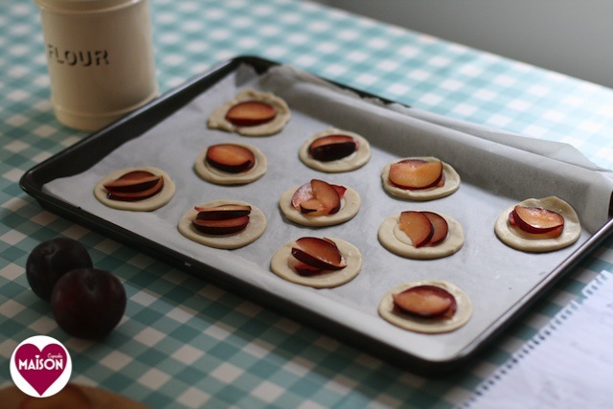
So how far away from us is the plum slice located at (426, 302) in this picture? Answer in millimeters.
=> 946
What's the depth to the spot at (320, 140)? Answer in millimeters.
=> 1183
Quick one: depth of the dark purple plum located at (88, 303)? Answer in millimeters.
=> 908
